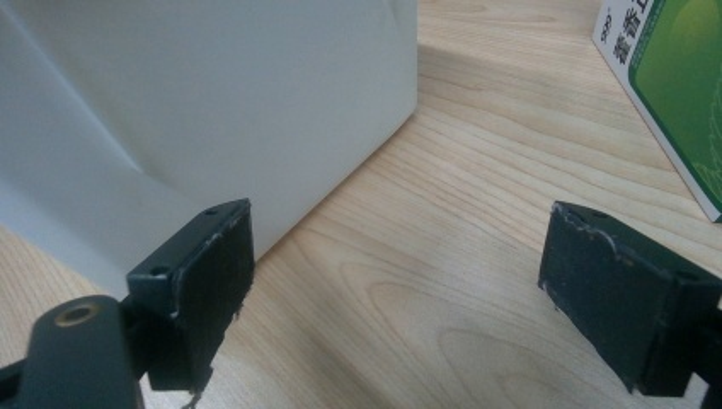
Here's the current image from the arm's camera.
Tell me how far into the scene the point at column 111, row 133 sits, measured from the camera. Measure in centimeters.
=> Close to 8.3cm.
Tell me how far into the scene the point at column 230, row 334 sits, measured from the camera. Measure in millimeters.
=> Maybe 132mm.
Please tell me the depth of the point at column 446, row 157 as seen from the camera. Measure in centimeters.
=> It's 17.4cm away.
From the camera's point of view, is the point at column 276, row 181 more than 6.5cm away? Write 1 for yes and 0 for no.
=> 1
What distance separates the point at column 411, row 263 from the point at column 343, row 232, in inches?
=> The distance is about 1.2in.
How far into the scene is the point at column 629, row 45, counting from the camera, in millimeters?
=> About 179mm from the camera.
